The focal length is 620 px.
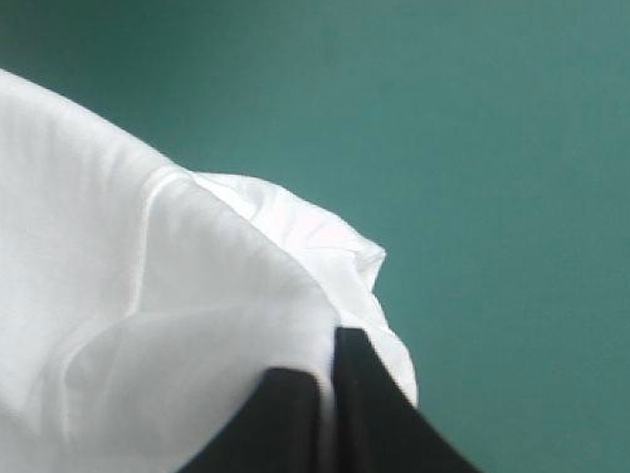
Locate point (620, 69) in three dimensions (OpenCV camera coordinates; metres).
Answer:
(0.150, -0.082, 0.303)

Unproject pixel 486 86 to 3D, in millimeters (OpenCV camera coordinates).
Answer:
(81, -71, 290)

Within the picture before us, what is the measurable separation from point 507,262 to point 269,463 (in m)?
0.21

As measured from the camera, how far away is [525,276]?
0.27 metres

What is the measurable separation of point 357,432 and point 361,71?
0.23 m

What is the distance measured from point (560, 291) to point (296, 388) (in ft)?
0.68

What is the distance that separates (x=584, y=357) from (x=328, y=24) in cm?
18.5

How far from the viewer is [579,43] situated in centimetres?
30.3

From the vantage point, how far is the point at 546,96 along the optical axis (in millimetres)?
293

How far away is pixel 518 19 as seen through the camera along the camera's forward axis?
0.989 ft

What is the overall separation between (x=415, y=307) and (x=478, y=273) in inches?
1.27

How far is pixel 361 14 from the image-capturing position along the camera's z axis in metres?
0.29

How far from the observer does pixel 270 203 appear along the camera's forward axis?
0.25 m

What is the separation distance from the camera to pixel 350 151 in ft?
0.89

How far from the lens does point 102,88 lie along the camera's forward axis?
0.26m

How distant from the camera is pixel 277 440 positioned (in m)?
0.08

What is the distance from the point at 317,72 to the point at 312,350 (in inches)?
7.73

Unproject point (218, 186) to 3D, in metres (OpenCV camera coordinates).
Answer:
(-0.039, -0.020, 0.252)
